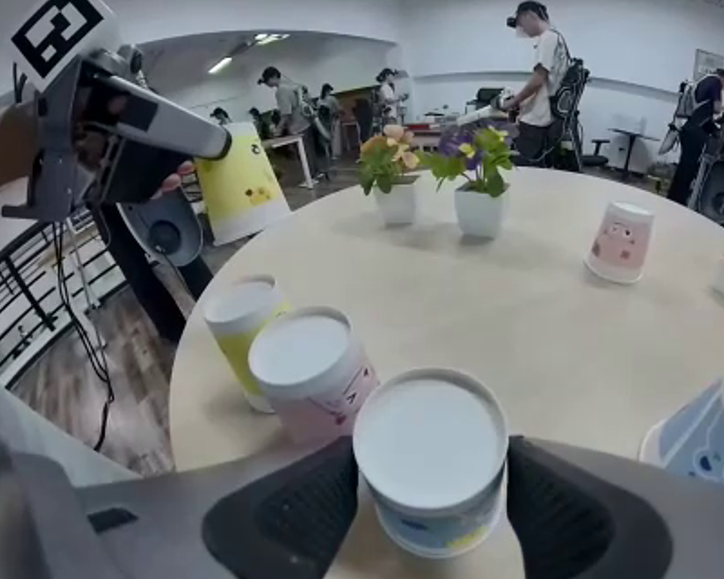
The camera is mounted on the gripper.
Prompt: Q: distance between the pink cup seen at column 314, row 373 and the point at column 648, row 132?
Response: 515.7 cm.

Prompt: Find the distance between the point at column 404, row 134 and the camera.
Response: 41.2 cm.

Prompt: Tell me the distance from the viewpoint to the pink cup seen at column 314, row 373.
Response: 11.7 cm.

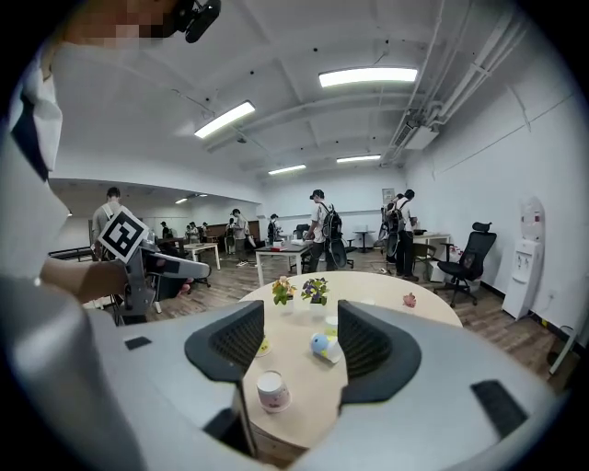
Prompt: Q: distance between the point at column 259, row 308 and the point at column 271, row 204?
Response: 590.9 cm.

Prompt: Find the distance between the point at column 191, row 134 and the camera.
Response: 237.5 cm.

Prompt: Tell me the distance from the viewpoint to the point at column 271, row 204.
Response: 574.7 cm.

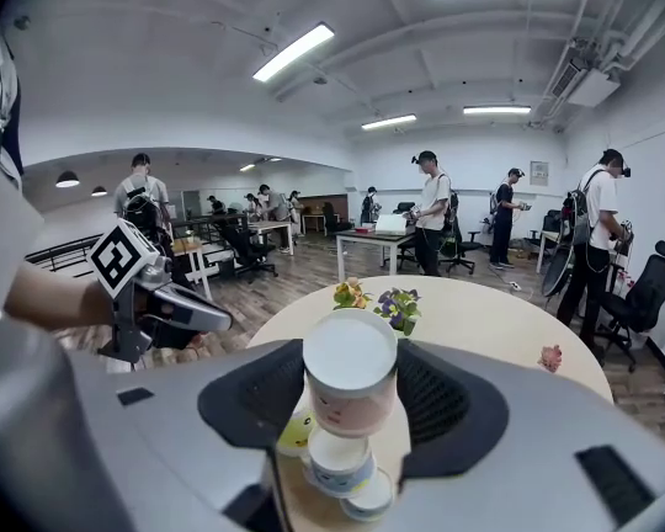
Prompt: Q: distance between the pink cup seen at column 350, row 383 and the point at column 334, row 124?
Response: 565.9 cm.

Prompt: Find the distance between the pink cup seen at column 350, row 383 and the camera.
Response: 8.6 cm.

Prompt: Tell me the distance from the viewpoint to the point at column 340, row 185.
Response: 559.1 cm.

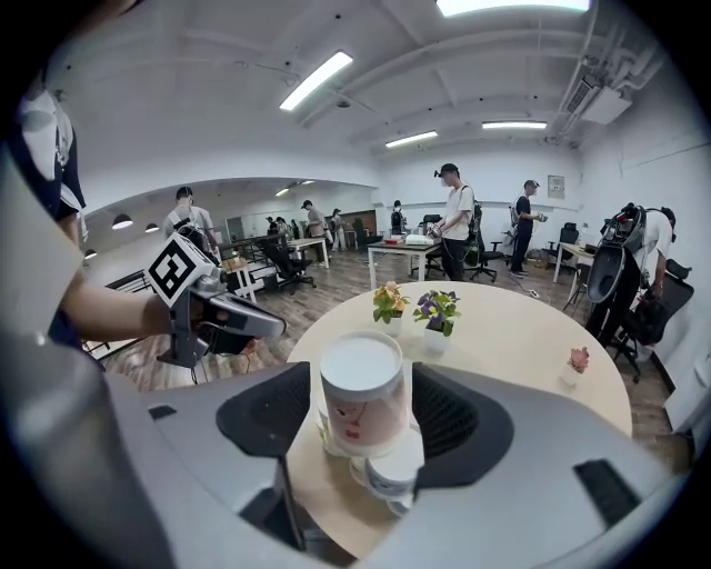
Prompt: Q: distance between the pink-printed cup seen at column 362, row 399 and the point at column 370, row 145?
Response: 557.0 cm.

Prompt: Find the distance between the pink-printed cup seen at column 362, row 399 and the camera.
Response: 7.9 cm.

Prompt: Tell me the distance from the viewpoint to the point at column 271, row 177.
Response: 274.6 cm.

